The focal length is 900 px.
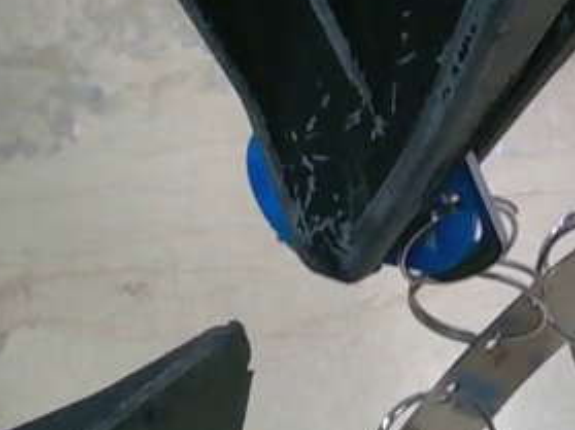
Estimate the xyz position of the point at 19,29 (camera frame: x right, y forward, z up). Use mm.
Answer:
(-139, 517, 100)

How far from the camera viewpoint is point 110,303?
0.388 metres

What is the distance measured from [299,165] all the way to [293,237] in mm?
14

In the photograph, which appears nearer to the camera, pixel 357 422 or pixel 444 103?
pixel 444 103

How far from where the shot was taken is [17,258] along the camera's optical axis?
41.7cm

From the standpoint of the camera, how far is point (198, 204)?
1.334ft

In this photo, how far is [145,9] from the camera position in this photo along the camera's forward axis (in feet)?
1.643

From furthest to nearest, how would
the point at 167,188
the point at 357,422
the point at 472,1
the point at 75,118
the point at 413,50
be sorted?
the point at 75,118 > the point at 167,188 > the point at 357,422 > the point at 413,50 > the point at 472,1

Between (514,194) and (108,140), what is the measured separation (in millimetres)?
196

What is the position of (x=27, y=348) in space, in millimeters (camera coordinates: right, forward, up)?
(-98, 386, -52)

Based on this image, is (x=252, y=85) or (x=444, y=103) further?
(x=252, y=85)

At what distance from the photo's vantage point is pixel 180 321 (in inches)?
14.65

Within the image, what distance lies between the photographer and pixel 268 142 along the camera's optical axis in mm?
126

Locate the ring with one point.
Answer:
(551, 319)

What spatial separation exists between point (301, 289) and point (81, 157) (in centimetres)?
13.9

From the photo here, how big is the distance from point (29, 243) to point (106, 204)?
3.5cm

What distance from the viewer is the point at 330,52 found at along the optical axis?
4.29 inches

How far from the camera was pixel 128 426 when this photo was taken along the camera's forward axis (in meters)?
0.107
